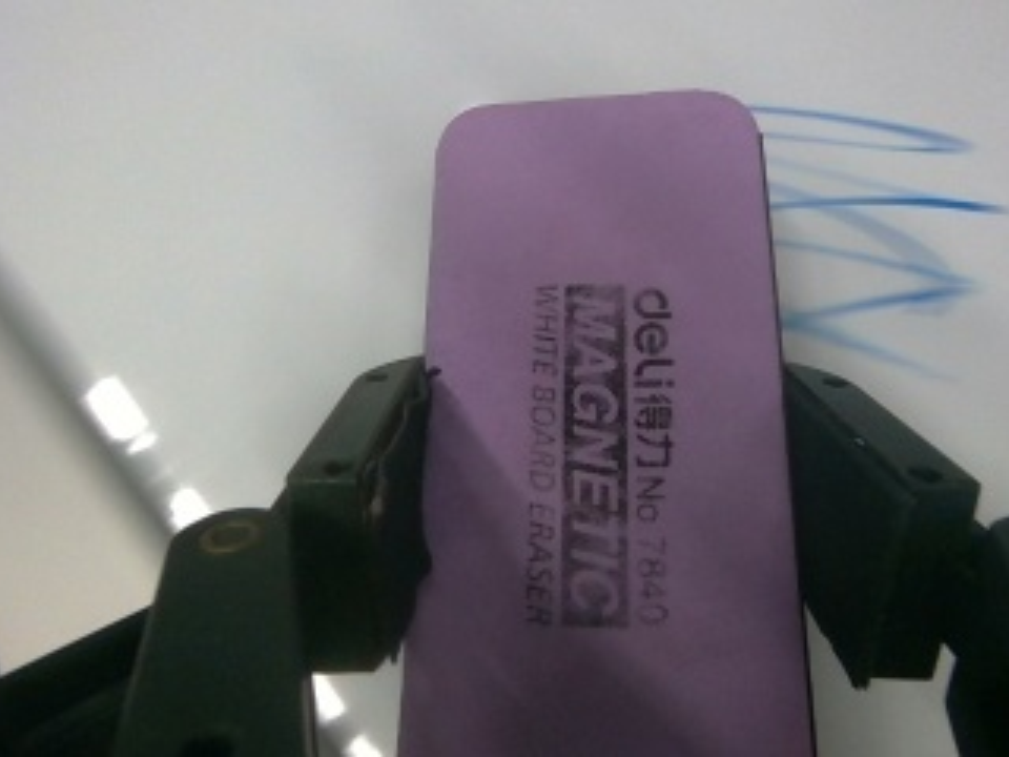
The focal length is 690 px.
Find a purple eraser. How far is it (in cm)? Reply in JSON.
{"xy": [606, 632], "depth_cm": 7.8}
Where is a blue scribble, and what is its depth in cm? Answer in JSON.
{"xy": [931, 285], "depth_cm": 12.9}
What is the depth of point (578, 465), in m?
0.083
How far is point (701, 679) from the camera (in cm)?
7.6
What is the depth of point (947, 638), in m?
0.070
